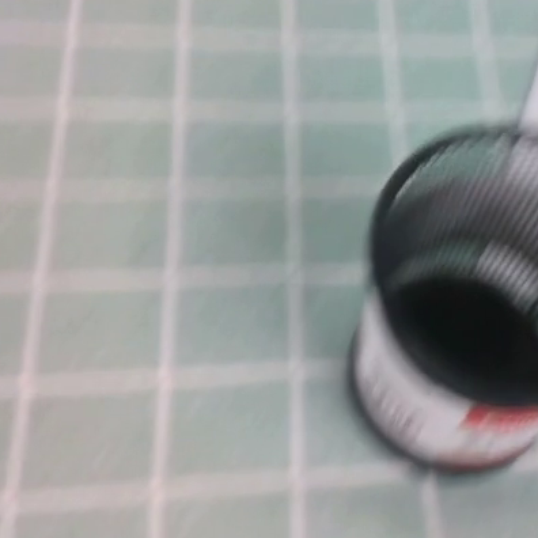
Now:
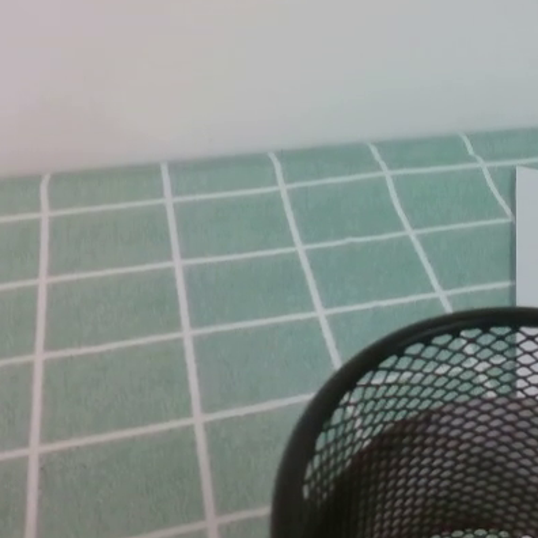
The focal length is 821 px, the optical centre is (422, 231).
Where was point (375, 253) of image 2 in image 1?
[436, 63]
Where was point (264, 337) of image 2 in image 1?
[341, 118]
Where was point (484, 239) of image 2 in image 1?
[525, 68]
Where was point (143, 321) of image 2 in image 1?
[256, 86]
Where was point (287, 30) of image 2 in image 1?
out of view
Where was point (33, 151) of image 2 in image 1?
out of view
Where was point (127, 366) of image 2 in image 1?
[243, 119]
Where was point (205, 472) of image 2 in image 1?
[289, 207]
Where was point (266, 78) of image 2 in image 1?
out of view
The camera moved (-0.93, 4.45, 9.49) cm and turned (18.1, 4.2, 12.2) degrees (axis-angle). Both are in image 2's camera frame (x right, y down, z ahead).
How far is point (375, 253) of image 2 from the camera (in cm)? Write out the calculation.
Match in image 1: (436, 63)
Lens distortion: small
With the camera's turn undone = (436, 63) rotated by (-18.1, -4.2, -12.2) degrees = (368, 330)
Parallax in y = 330 - 253 = 77 px
Pixels from centre = 330 - 231 = 99 px
Depth = (focal length × move down - pixels from centre × move ahead) / parallax = (821 × 4.45 - 99 × 9.49) / 77 = (3653.45 - 939.51) / 77 = 2713.94 / 77 = 35.2 cm
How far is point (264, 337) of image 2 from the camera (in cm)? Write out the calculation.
Match in image 1: (341, 118)
Lens distortion: small
With the camera's turn undone = (341, 118) rotated by (-18.1, -4.2, -12.2) degrees = (284, 405)
Parallax in y = 405 - 337 = 68 px
Pixels from centre = 405 - 231 = 174 px
Depth = (focal length × move down - pixels from centre × move ahead) / parallax = (821 × 4.45 - 174 × 9.49) / 68 = (3653.45 - 1651.26) / 68 = 2002.19 / 68 = 29.4 cm
